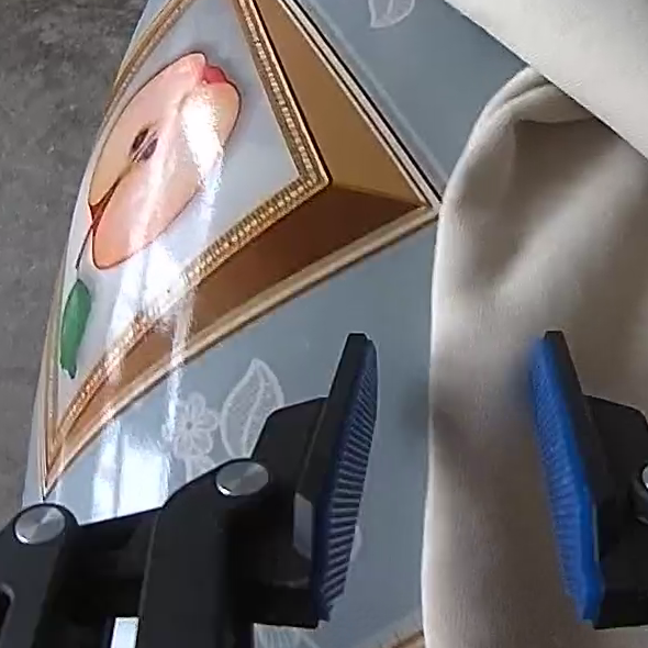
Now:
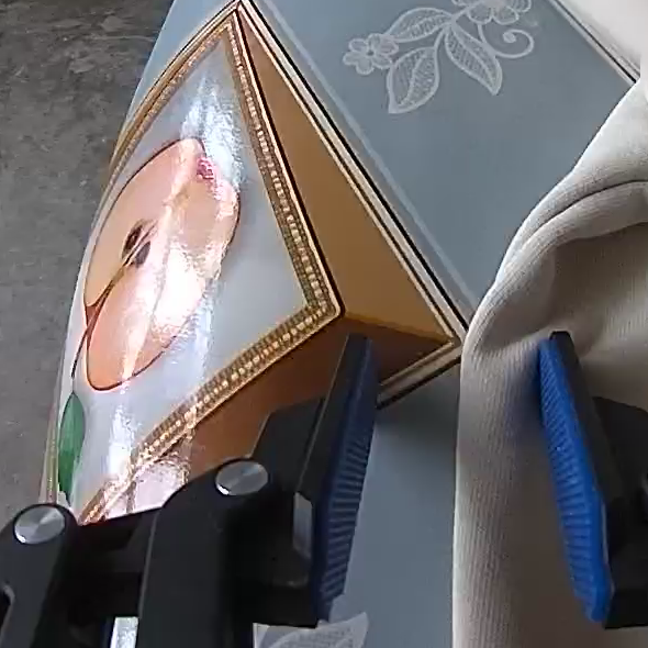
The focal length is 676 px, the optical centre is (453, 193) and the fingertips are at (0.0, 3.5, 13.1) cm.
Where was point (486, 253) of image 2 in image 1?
[453, 130]
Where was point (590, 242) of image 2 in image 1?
[543, 129]
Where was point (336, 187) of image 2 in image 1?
[326, 85]
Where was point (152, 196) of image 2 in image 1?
[158, 102]
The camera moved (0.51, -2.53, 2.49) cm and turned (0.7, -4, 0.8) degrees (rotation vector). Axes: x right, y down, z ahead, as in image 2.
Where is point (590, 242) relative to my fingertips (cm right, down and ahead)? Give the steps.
In image 1: (543, 129)
Lens distortion: small
Corrected for the turn = (543, 129) rotated by (-0.7, 4, -0.8) degrees = (591, 135)
Parallax in y = 135 - 242 = -107 px
Pixels from centre = 135 - 193 = -58 px
Depth = (focal length * move down - pixels from centre * move ahead) / parallax = (676 * (-2.53) - (-58) * 2.49) / (-107) = (-1710.28 - (-144.42)) / (-107) = -1565.86 / (-107) = 14.6 cm
Right of the camera = (x - centre x) * depth / focal length = (590 - 453) * 14.6 / 676 = 3.0 cm
Down from the camera = (y - centre y) * depth / focal length = (242 - 193) * 14.6 / 676 = 1.1 cm
Offset = (right, down, depth) - fingertips = (3.0, 1.1, 14.6) - (0.0, 3.5, 13.1) = (3.0, -2.4, 1.5) cm
If I closed now, would that point be between the fingertips? no
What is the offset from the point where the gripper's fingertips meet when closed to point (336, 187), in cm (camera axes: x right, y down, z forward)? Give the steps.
In image 1: (326, 85)
Lens distortion: small
Corrected for the turn = (326, 85) rotated by (-0.7, 4, -0.8) degrees = (373, 96)
Parallax in y = 96 - 187 = -91 px
Pixels from centre = 96 - 193 = -97 px
Depth = (focal length * move down - pixels from centre * move ahead) / parallax = (676 * (-2.53) - (-97) * 2.49) / (-91) = (-1710.28 - (-241.53)) / (-91) = -1468.75 / (-91) = 16.1 cm
Right of the camera = (x - centre x) * depth / focal length = (336 - 453) * 16.1 / 676 = -2.8 cm
Down from the camera = (y - centre y) * depth / focal length = (187 - 193) * 16.1 / 676 = -0.1 cm
Offset = (right, down, depth) - fingertips = (-2.8, -0.1, 16.1) - (0.0, 3.5, 13.1) = (-2.8, -3.6, 3.0) cm
If I closed now, would that point be between the fingertips? no
